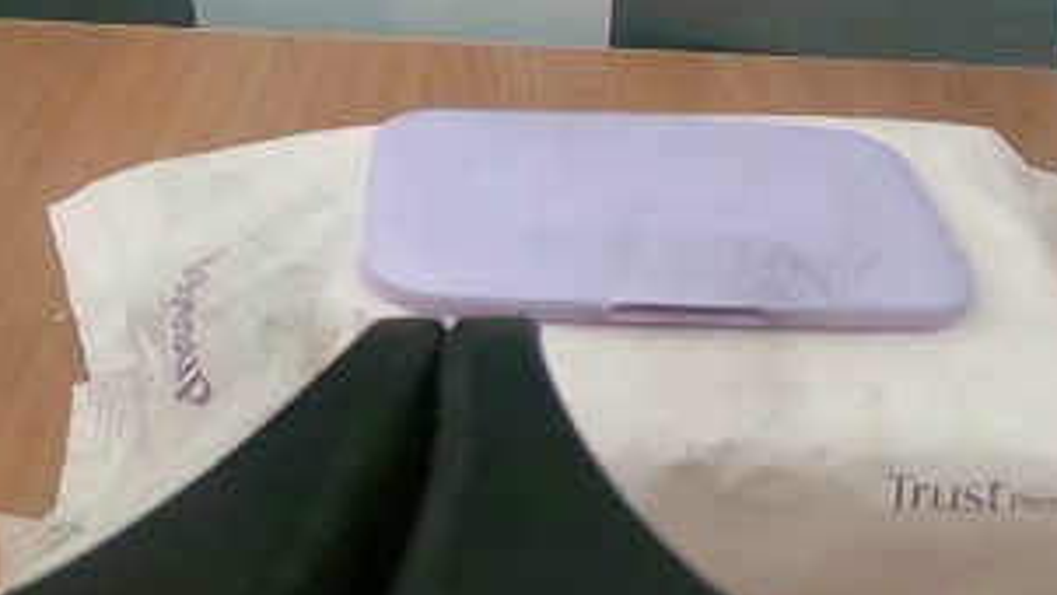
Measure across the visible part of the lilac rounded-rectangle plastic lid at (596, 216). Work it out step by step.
Physical size ~ 10.9 cm
Edge pixels: (369, 210), (946, 227)
Size in pixels = sqrt((946 - 369)**2 + (227 - 210)**2) = 577 px
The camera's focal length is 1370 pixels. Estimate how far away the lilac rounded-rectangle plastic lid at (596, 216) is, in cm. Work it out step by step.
Depth = focal length * physical size / size in pixels = 1370 * 10.9 / 577 = 25.9 cm
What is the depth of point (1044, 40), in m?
0.464
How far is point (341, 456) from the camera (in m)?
0.099
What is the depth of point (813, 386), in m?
0.230
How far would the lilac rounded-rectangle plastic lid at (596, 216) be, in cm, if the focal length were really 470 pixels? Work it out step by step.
Depth = focal length * physical size / size in pixels = 470 * 10.9 / 577 = 8.9 cm
